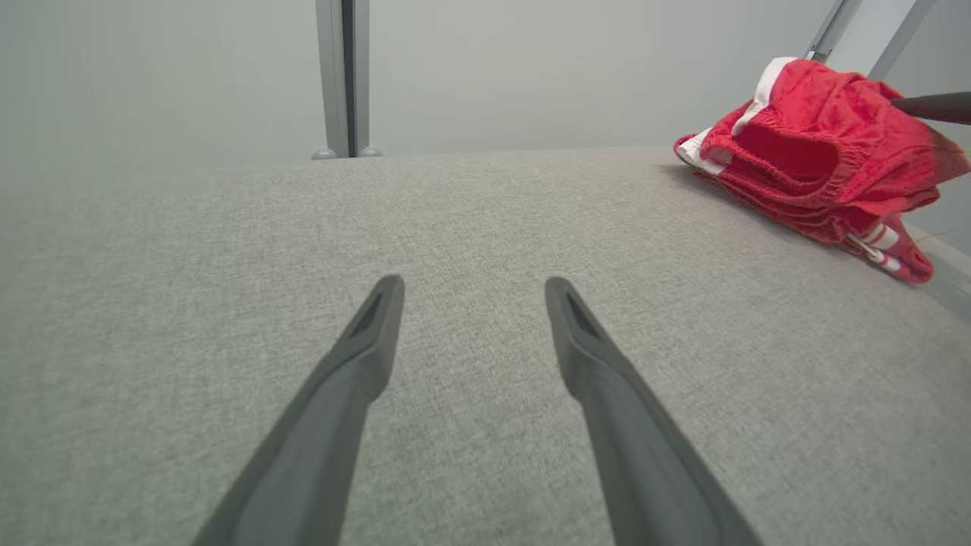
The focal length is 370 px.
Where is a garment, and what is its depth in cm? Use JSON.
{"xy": [803, 151], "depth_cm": 27.2}
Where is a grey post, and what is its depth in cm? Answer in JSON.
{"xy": [336, 76], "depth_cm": 53.3}
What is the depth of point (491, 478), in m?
0.120
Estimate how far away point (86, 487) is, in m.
0.099
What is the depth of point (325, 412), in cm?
6.5
